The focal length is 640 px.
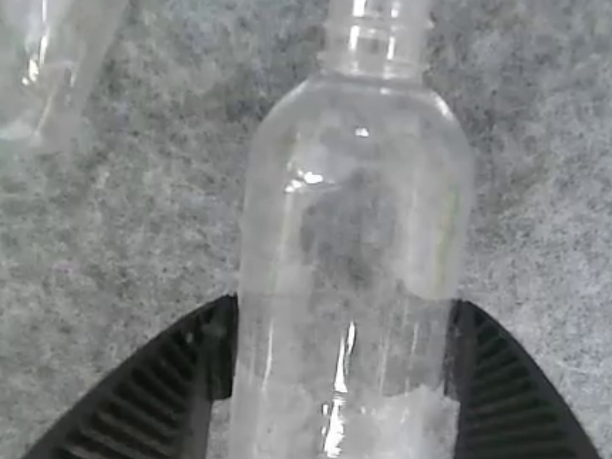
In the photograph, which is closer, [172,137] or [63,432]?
[63,432]

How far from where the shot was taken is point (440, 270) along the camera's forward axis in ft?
0.418

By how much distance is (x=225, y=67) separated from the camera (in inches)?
5.17

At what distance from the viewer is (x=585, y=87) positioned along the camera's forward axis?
0.453ft

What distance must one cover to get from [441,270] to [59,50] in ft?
0.289

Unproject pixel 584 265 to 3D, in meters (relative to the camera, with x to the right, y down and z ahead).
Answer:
(0.065, 0.008, 0.149)

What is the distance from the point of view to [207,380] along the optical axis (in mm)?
110

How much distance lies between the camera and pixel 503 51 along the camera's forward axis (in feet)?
0.441

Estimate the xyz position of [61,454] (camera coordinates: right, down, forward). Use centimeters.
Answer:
(-3.2, 3.0, 8.6)

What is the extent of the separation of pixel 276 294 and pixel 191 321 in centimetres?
1.8

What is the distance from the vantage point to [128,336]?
14.6 centimetres

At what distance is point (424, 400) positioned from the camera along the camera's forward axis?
0.130 metres

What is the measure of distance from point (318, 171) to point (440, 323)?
0.128 ft

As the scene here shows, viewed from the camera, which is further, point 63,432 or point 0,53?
point 0,53

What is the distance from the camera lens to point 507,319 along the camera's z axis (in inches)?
5.96

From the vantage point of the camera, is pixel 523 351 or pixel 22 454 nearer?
pixel 523 351

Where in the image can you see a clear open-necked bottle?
(357,203)

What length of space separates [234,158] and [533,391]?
2.92 inches
